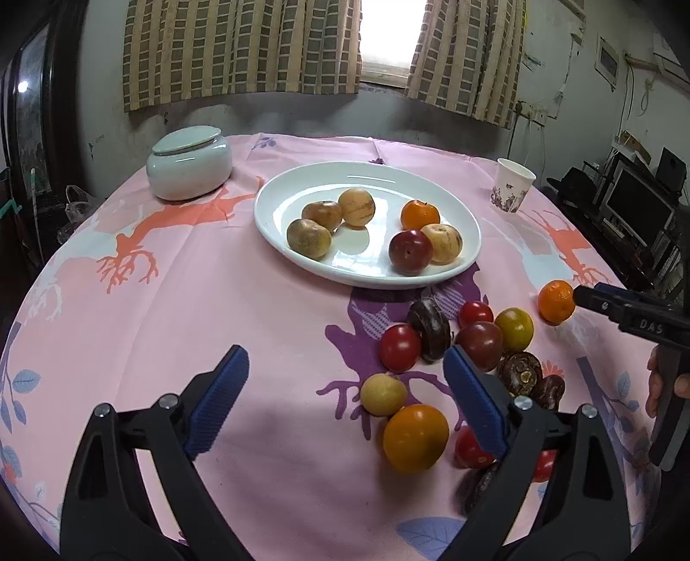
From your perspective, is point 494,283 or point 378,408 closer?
point 378,408

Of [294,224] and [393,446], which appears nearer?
[393,446]

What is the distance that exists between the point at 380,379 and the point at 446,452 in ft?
0.227

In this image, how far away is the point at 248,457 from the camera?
12.1 centimetres

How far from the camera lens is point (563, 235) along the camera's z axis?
0.348 m

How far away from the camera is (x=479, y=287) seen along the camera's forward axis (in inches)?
9.81

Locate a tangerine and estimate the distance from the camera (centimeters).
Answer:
(419, 215), 27.4 centimeters

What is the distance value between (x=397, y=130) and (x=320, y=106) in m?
0.313

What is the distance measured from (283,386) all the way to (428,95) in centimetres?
96.9

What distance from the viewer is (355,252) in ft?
0.854

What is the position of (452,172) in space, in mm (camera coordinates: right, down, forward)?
(210, -198, 464)

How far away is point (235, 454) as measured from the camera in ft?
0.396

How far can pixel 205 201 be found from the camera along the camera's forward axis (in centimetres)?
31.4

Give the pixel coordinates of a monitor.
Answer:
(638, 207)

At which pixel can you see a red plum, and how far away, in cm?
(410, 251), 22.0 cm

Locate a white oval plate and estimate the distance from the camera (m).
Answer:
(276, 194), 0.301 m

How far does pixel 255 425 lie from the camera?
136 mm

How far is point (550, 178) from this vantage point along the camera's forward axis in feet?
3.302

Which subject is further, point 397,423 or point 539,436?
point 397,423

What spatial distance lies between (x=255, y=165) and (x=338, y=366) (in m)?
0.358

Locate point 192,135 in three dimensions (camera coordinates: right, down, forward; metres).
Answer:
(-0.212, -0.192, 0.288)

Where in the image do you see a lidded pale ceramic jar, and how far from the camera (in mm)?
(188,166), 282 mm

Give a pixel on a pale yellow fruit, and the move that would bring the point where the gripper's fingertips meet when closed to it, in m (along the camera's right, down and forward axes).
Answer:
(383,394), offset (0.023, 0.036, 0.013)
